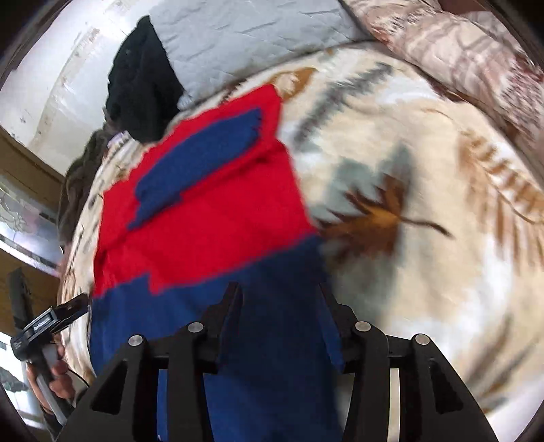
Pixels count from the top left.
- In the actual world, the spot at pixel (x=205, y=168) is how far from the spot at pixel (x=264, y=197) in centimeters? Just the number.
= 9.1
- Would the spot at pixel (x=300, y=197) be farther from the viewpoint than the spot at pixel (x=394, y=372)? (Y/N)
= Y.
- Which is nearer in depth, the spot at pixel (x=264, y=197) or the spot at pixel (x=372, y=215)?
= spot at pixel (x=372, y=215)
- Is distance camera to the spot at pixel (x=204, y=256) smaller than 40 centimetres? (Y/N)
= Y.
- From this vantage point, how far off is the spot at pixel (x=343, y=92) in centimeters? Just the number.
= 20.7
- Distance of the spot at pixel (x=205, y=168) from camera < 39 centimetres? (Y/N)
= Y.
